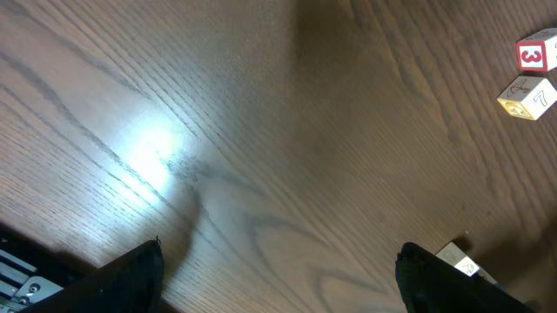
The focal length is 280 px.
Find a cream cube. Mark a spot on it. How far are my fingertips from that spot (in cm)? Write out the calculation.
Where the fingertips would meet: pixel (277, 256), depth ~ 9.5 cm
Cream cube: pixel (536, 47), depth ~ 26.5 cm
Ahead = object depth - fingertip depth = 26.5 - 9.5 = 17.0 cm
Right of the fingertips ~ 24.3 cm
Down from the fingertips ~ -13.8 cm
Total distance = sqrt(ahead**2 + right**2 + down**2) = sqrt(17.0**2 + 24.3**2 + (-13.8)**2) = 32.7 cm
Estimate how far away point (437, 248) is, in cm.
35.5
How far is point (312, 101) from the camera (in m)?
0.28
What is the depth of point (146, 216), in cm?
29.6
